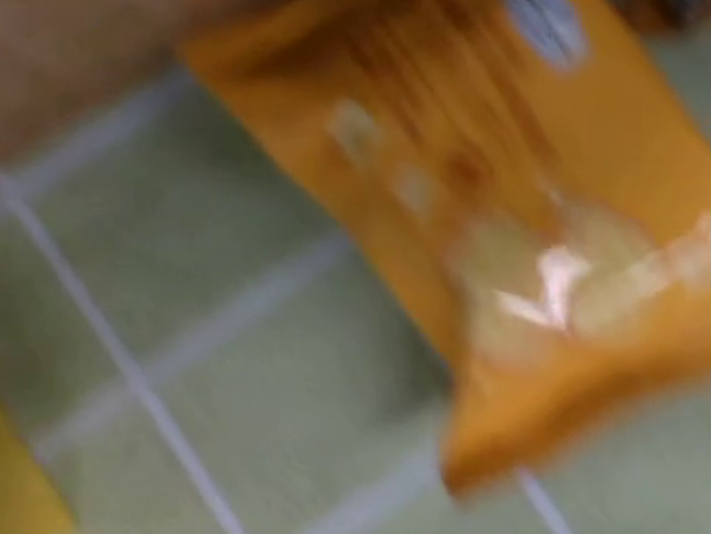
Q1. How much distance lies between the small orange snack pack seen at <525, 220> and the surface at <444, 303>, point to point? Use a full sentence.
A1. The real-world distance between the small orange snack pack seen at <525, 220> and the surface at <444, 303> is approximately 0.020 meters.

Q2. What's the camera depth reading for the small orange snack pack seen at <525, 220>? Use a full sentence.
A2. Measured from the camera, the small orange snack pack seen at <525, 220> is 0.183 meters away.

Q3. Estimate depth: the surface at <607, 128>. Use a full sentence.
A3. Relative to the camera, the surface at <607, 128> sits at a depth of 0.183 meters.

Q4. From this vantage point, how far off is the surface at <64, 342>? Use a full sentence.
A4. The z-distance from the camera to the surface at <64, 342> is 0.218 meters.

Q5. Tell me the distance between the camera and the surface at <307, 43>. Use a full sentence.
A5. The depth at the surface at <307, 43> is 0.195 meters.

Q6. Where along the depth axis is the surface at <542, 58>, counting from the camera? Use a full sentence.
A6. In this image, the depth of the surface at <542, 58> is roughly 0.183 meters.

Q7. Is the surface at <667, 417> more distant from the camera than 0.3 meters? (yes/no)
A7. No

